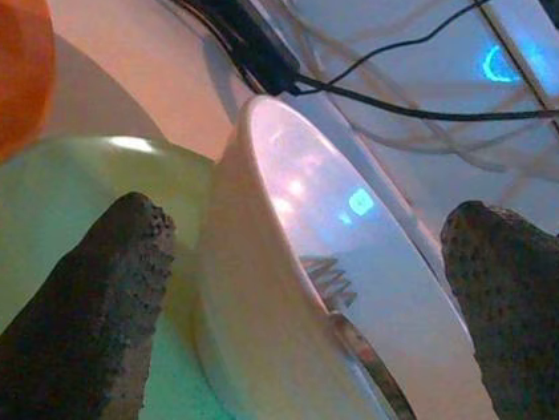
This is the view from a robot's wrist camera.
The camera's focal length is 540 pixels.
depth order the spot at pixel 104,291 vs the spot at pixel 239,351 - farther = spot at pixel 239,351
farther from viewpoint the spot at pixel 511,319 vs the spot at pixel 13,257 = spot at pixel 13,257
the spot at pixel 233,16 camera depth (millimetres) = 462
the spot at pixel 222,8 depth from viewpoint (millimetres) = 460
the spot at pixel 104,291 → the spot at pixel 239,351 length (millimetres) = 95
